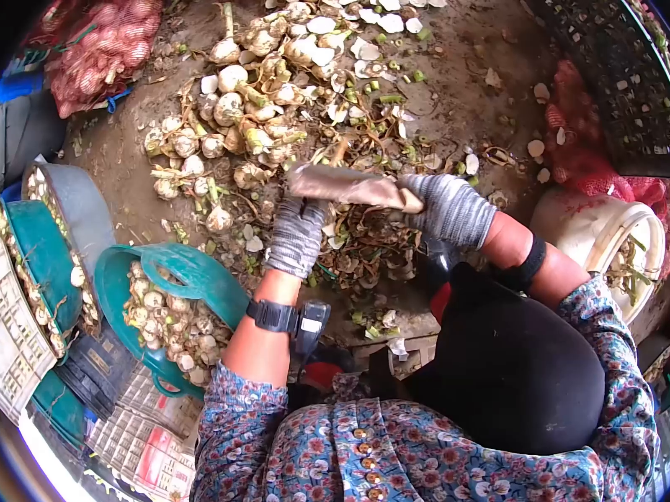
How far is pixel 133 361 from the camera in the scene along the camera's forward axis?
793mm

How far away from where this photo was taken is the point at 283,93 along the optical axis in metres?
0.36

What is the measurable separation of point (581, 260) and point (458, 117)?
33.1 centimetres

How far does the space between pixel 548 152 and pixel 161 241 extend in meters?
0.92

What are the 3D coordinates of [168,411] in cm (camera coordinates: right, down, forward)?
(-65.3, 60.5, 68.7)

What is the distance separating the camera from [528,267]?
0.771 feet

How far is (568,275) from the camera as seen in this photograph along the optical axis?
208 mm

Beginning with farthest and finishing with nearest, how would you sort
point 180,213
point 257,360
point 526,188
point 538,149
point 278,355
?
1. point 180,213
2. point 526,188
3. point 538,149
4. point 278,355
5. point 257,360

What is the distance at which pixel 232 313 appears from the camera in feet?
1.43

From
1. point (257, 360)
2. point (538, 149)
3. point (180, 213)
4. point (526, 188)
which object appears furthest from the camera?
point (180, 213)

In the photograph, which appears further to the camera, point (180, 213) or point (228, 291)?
point (180, 213)

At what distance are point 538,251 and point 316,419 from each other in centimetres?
30.4

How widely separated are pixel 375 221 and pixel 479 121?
0.28 meters

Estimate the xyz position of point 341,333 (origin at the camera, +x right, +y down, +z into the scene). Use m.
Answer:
(0.016, 0.213, 0.642)

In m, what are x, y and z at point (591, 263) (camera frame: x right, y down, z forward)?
(0.377, 0.016, 0.235)

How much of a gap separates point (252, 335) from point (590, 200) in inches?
22.92

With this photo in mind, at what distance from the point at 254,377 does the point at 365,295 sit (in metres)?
0.34

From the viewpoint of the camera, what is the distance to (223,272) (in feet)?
1.75

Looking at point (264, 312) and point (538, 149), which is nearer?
point (264, 312)

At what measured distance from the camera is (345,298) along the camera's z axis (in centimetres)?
58.5

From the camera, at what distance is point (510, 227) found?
25.2 cm

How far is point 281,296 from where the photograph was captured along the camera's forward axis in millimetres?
311

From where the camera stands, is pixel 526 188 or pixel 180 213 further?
pixel 180 213
